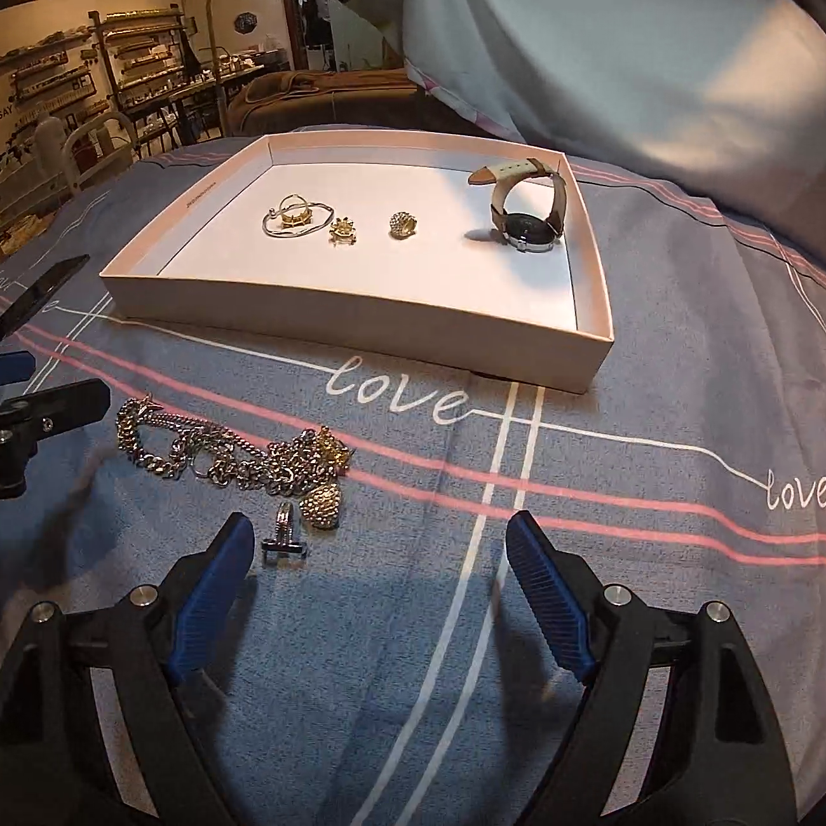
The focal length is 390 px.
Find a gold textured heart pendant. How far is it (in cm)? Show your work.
Location: (320, 506)
Endpoints: (320, 485), (320, 529)
Apparent size = 529 - 485 = 44 px
Actual size ≈ 1.7 cm
Distance = focal length * actual size / apparent size = 390 * 1.7 / 44 = 15.1 cm
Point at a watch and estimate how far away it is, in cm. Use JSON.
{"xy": [528, 233], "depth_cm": 23.2}
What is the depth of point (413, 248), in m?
0.24
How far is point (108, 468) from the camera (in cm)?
16.0
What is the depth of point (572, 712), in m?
0.09
